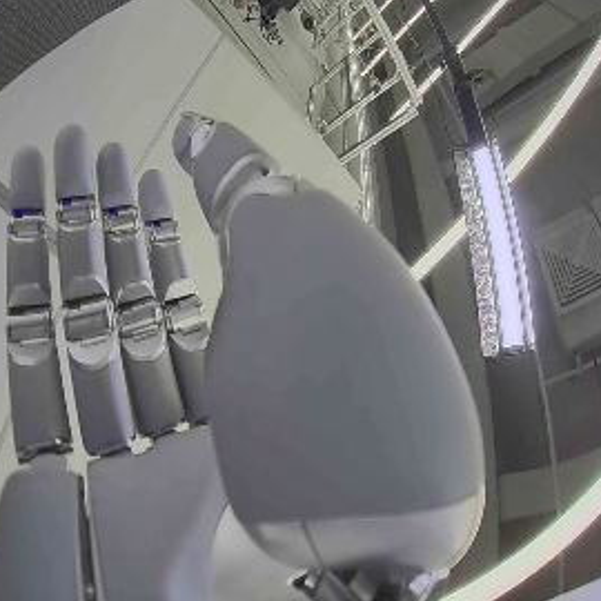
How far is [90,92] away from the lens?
0.804 m

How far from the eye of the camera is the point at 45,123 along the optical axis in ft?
2.231

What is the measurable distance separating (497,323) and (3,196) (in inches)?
50.90

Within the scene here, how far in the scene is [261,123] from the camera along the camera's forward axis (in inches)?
51.98

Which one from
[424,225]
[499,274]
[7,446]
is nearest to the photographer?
[499,274]

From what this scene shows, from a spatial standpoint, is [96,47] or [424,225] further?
[424,225]

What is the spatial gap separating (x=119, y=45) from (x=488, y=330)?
1383mm

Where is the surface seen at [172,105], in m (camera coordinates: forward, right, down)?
(1.141, -0.561, -0.698)

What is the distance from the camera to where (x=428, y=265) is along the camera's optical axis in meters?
1.602

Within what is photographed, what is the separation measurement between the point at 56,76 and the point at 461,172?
125.6 centimetres

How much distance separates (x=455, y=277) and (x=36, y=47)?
271.5 cm

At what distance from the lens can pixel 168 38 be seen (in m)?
0.997

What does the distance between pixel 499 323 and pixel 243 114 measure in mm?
1249

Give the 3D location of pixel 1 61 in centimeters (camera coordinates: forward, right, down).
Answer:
(17.3, -32.4, -20.4)

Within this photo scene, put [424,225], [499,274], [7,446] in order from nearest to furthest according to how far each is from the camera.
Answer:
[499,274]
[7,446]
[424,225]

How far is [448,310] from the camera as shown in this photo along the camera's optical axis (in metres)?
2.373

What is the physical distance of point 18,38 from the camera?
18.0 cm

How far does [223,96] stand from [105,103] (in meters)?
0.572

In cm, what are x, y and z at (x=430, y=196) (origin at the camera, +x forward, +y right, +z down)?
(265.1, 124.1, -72.9)

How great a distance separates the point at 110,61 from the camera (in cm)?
82.9

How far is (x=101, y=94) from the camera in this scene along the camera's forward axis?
844 millimetres
